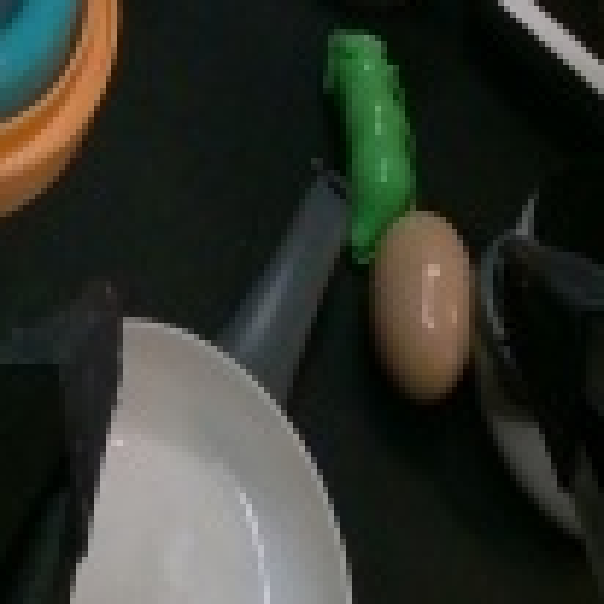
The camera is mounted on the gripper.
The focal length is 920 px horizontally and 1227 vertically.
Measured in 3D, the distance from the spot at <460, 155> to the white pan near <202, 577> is 22.9cm.
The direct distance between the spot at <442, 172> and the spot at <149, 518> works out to 21.4cm.
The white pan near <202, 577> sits 27.6cm from the camera.
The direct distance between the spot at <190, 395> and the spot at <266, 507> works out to 3.5cm.
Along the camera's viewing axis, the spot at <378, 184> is 38.0cm out.
